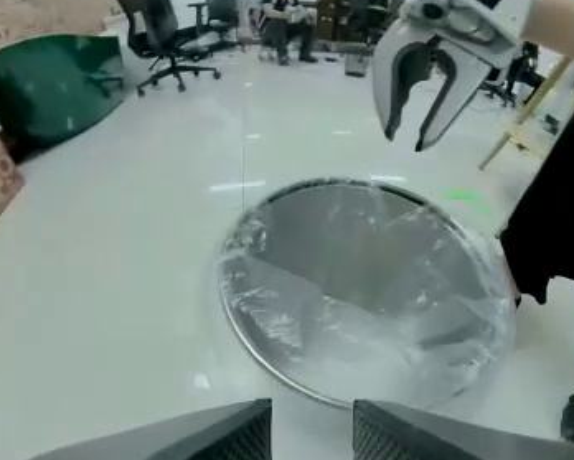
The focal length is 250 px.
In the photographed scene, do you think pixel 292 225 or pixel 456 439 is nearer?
pixel 456 439

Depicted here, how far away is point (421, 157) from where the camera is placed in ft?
3.257

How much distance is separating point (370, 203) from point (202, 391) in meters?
0.409

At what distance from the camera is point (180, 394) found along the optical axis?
1.194 ft

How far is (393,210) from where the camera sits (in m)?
0.281

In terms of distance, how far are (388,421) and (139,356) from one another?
504mm

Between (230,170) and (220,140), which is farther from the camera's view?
(220,140)

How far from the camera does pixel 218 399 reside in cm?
35.9

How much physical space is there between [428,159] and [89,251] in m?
1.264

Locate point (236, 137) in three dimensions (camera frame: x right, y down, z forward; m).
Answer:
(-0.220, -0.406, 1.095)

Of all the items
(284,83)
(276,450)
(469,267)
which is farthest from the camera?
(284,83)

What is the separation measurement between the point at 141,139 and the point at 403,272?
1.338m

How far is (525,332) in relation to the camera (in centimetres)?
41.4

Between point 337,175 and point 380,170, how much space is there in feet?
0.565

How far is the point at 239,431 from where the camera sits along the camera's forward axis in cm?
7.3

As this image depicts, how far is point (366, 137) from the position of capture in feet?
3.647

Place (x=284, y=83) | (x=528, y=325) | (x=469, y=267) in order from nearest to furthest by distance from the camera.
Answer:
(x=469, y=267) → (x=528, y=325) → (x=284, y=83)

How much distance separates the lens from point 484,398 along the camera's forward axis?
1.068ft

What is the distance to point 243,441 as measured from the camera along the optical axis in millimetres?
74

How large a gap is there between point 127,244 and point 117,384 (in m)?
0.379

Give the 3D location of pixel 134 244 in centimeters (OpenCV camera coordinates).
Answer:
(-41.5, 2.7, 63.5)

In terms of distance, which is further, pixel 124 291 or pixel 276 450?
pixel 124 291

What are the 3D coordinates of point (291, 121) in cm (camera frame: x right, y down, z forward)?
(1.5, -54.4, 124.0)
